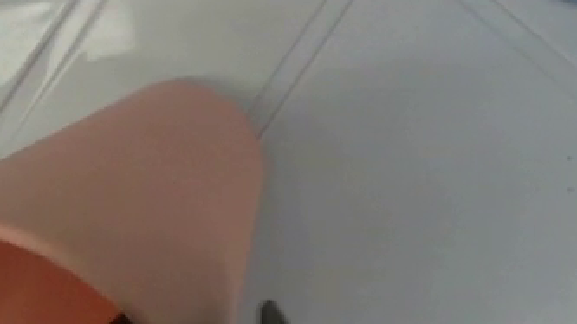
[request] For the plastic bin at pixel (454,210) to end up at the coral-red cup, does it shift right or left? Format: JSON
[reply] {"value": "left"}
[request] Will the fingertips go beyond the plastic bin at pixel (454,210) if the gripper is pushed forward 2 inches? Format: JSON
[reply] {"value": false}
